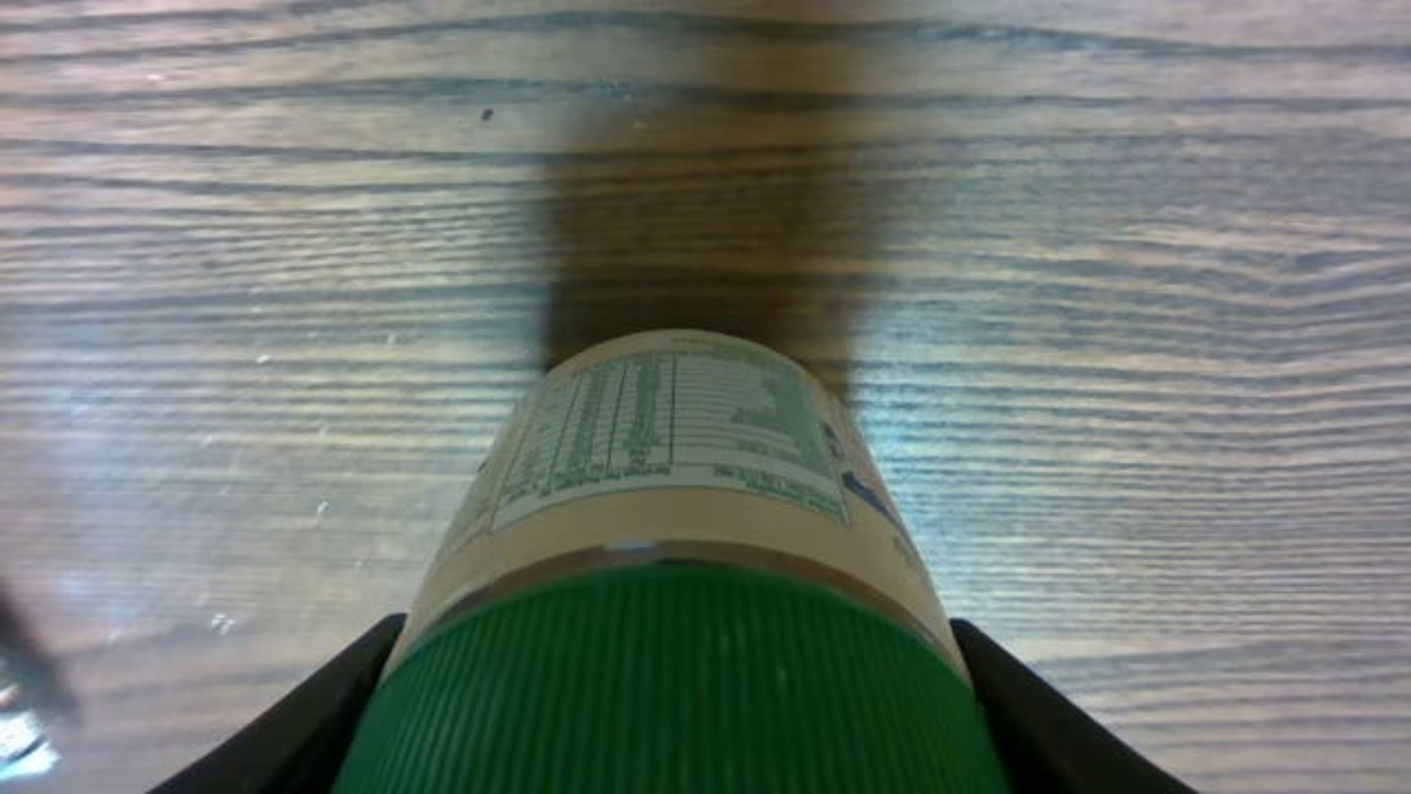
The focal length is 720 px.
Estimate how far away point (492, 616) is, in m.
0.06
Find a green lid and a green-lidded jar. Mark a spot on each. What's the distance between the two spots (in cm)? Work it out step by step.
Green lid: pixel (693, 680), depth ≈ 5.5 cm
Green-lidded jar: pixel (677, 631), depth ≈ 5.9 cm
Difference across the image ≈ 0.3 cm
Depth difference = 5.9 - 5.5 = 0.4 cm
Straight-line distance = √(difference across the image² + depth difference²) = √(0.3² + 0.4²) = 0.5 cm
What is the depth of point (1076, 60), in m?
0.10
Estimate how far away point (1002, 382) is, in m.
0.13
